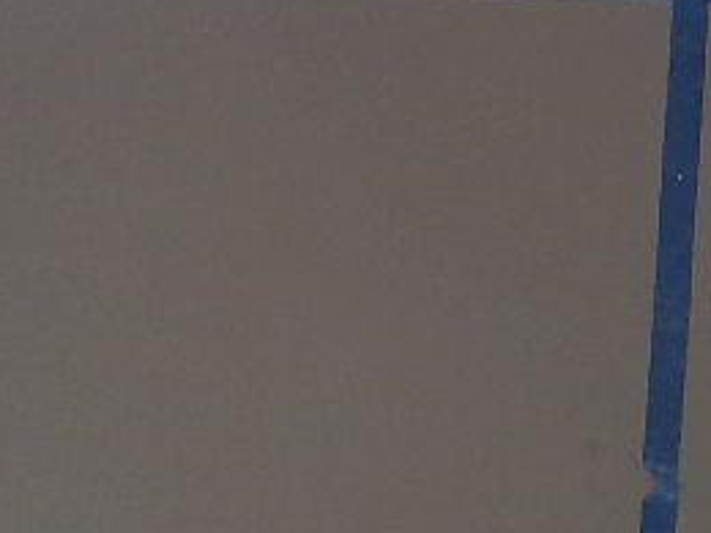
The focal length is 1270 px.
Estimate depth: the spot at 657,359.
Answer:
About 34.5cm.
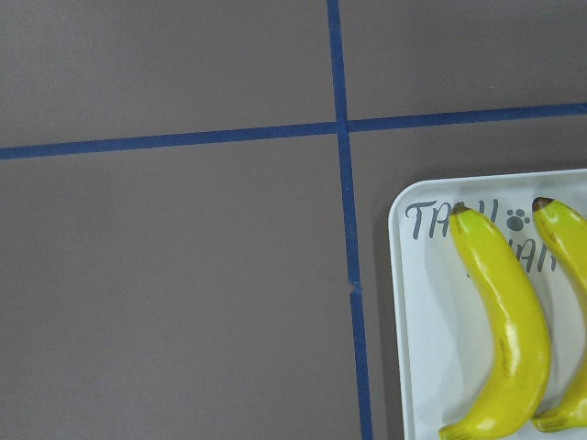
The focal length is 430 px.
Estimate depth: the spot at 187,93.
Answer:
About 35.9cm.
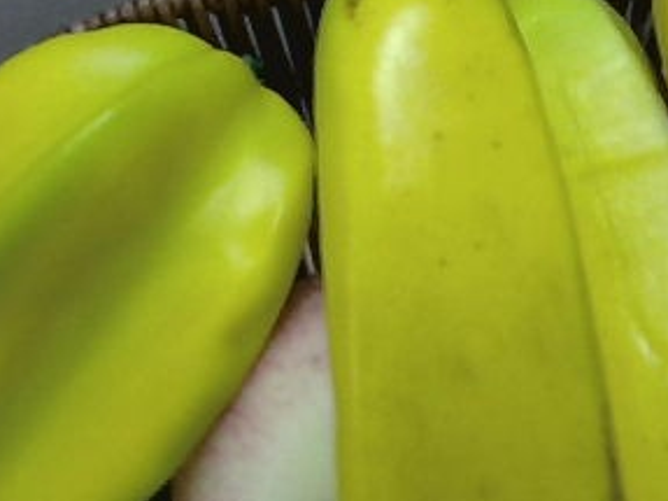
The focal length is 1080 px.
Estimate depth: the spot at 257,427.
Answer:
About 17.5cm.
